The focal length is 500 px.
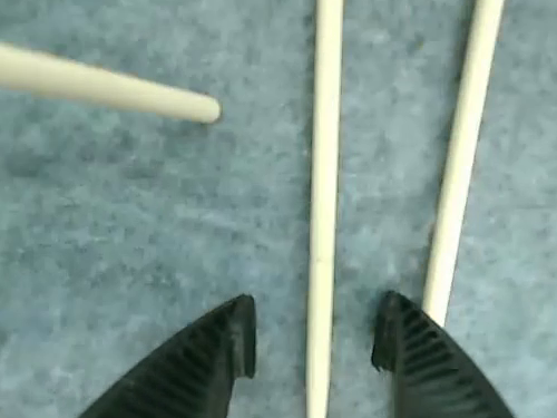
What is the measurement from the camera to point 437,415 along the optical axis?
0.280 ft

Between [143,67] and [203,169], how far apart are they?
27mm

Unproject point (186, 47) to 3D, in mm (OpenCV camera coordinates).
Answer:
(-21, -38, 119)

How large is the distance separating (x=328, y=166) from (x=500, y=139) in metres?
0.042

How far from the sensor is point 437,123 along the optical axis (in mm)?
120

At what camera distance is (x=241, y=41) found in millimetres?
119

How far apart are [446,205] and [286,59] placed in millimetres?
51

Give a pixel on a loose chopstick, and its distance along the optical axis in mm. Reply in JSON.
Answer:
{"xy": [324, 153], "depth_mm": 117}

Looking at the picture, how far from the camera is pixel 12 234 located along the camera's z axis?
121 mm

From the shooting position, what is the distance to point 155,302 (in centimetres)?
12.3

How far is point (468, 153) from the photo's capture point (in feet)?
0.382

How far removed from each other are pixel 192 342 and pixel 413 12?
0.295 ft

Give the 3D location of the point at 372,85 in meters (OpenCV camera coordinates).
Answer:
(0.022, -0.029, 0.120)

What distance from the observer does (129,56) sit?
0.119 meters

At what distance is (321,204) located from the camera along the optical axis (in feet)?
0.385
